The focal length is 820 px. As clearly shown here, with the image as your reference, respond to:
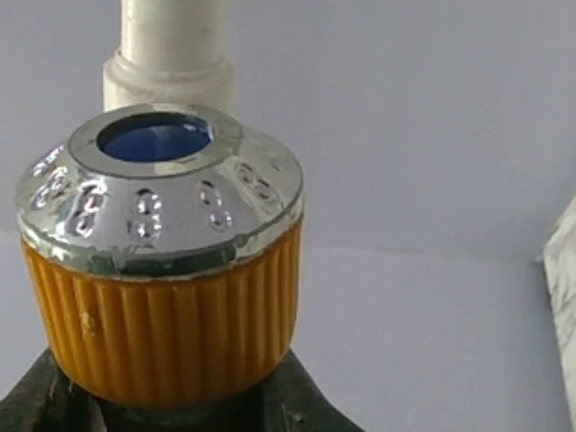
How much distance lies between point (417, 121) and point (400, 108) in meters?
0.026

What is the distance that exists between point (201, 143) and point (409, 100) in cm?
68.1

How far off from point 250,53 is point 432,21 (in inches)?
6.13

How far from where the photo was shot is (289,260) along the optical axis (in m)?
0.106

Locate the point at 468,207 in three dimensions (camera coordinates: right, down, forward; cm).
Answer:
(19.2, -0.8, 90.5)

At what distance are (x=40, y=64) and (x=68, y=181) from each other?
0.673 m

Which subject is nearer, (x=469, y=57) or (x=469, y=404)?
(x=469, y=57)

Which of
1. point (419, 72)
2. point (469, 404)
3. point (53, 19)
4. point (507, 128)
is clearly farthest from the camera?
point (469, 404)

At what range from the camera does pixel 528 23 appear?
698 millimetres

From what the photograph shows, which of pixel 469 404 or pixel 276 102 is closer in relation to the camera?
pixel 276 102

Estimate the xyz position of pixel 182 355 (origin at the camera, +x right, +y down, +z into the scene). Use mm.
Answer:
(-13, 17, 100)

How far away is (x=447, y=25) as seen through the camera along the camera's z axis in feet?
2.293

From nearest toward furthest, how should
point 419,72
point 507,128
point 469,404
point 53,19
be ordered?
point 53,19 → point 419,72 → point 507,128 → point 469,404

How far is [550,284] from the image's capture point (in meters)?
0.919

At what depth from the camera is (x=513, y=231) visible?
94.1 cm

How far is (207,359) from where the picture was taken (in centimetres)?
10.2

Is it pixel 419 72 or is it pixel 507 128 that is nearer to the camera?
pixel 419 72

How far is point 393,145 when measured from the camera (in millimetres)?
820

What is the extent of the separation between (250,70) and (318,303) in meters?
0.307

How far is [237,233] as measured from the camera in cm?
9.5

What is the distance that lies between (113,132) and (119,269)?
0.024m

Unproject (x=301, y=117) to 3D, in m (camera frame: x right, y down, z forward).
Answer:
(0.010, -0.093, 0.789)

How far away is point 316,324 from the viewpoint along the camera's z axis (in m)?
0.913
